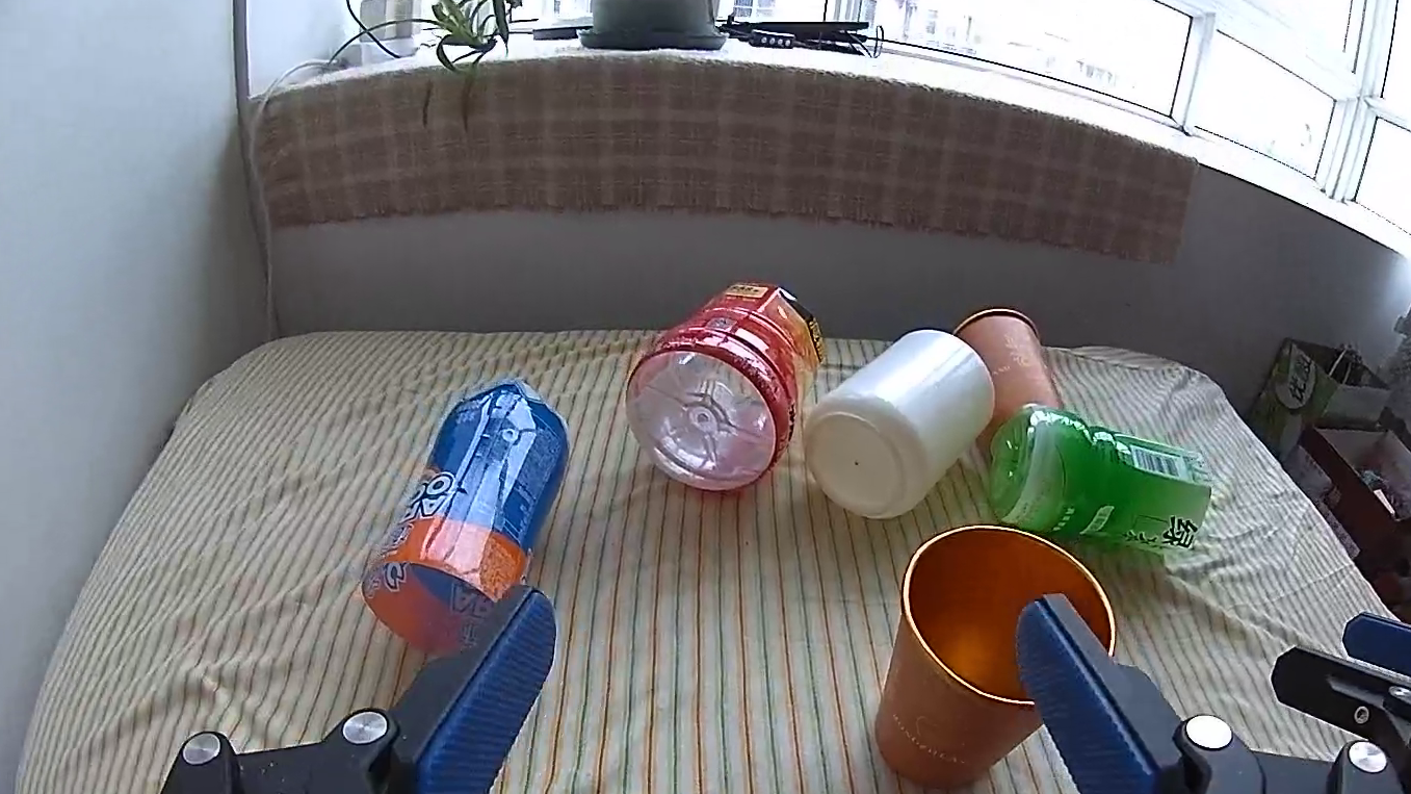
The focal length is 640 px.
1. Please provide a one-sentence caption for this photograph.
Gripper jaws extend over a striped cloth on which colourful bottles, copper-coloured cups and a white container are arranged near a window.
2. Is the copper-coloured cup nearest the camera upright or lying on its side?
Upright
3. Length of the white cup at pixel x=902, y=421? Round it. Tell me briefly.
It comes to about 4 inches.
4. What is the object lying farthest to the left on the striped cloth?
A blue and orange bottle
